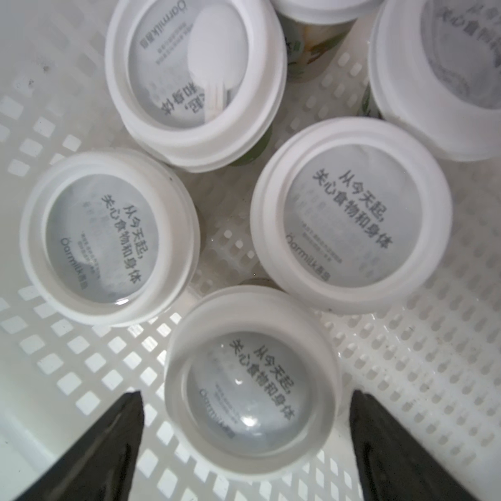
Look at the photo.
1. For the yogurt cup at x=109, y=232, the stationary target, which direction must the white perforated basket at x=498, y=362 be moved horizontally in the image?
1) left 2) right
1)
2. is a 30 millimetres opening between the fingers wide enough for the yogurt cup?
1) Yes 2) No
2)
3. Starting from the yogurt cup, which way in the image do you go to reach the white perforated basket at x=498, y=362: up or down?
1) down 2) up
1)
